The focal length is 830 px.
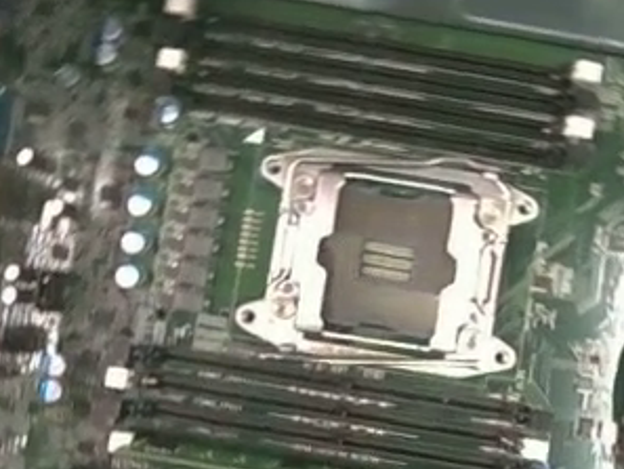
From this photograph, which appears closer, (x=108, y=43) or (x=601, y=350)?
(x=601, y=350)

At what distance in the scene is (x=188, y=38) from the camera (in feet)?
1.005

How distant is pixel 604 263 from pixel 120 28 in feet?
0.651

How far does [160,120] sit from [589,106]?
0.516 ft

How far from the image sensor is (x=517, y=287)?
0.299 meters

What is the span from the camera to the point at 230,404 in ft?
1.000

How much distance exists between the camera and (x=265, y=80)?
313mm

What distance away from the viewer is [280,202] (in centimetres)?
31.0

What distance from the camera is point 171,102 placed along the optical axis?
0.316m

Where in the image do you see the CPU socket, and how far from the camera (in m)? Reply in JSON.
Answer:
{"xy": [387, 263], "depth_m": 0.303}

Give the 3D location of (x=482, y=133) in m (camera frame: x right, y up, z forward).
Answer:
(0.063, 0.037, 0.305)

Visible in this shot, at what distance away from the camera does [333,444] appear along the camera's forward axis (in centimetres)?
29.8

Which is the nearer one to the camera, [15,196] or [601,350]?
[601,350]

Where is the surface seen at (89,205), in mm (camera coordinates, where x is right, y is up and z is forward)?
(-82, 11, 317)

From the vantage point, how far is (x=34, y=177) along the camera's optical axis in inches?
12.58

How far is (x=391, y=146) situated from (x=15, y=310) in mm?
151

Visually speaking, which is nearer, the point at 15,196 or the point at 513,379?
the point at 513,379

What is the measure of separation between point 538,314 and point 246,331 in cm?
10.8
